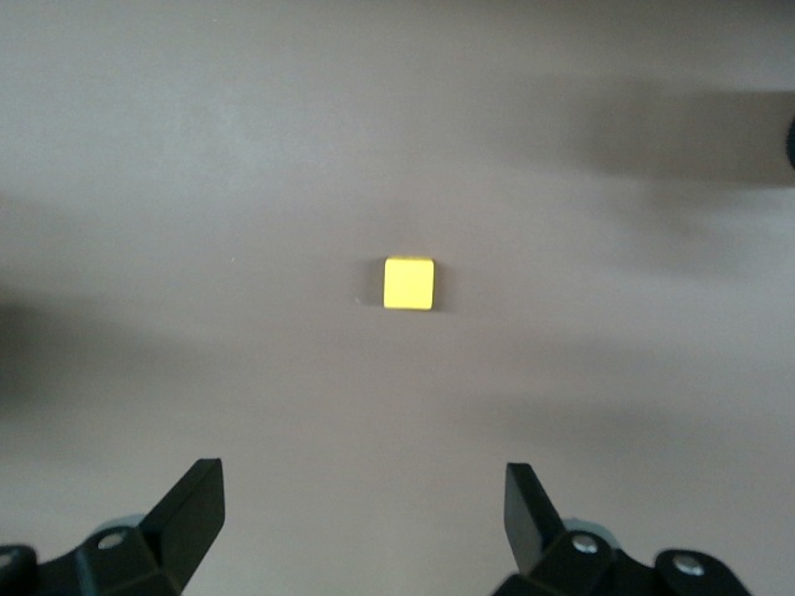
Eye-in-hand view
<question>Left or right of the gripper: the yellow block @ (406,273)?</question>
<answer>right</answer>
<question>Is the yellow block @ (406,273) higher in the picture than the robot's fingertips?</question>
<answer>yes</answer>
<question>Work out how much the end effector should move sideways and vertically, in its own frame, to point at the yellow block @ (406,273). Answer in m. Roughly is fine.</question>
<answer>right by 0.02, then up by 0.05</answer>
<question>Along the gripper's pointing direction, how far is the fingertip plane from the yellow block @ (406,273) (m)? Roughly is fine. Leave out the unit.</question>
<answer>0.34</answer>
